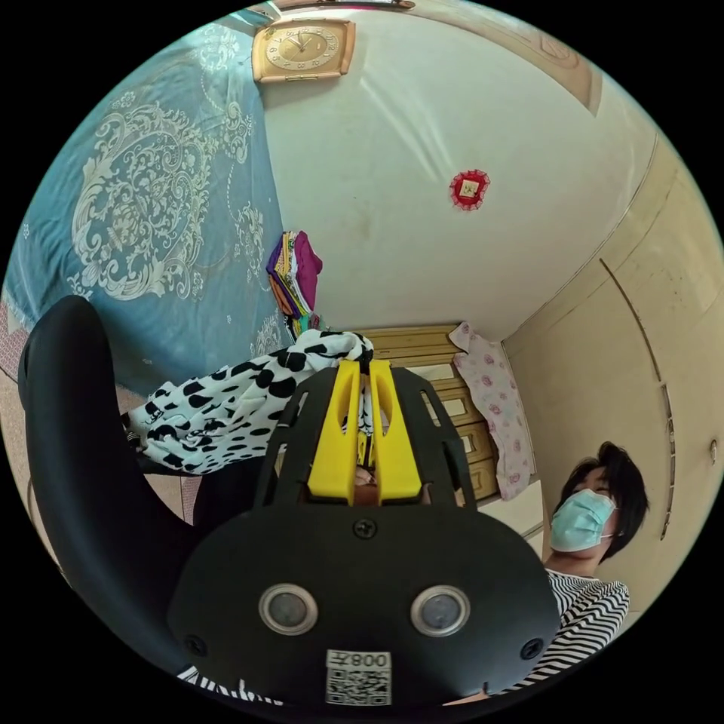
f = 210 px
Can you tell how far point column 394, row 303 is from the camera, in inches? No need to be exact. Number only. 77
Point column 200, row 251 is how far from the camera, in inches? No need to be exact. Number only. 14
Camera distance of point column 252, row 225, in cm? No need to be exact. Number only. 64
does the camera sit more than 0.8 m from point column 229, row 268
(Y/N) N.
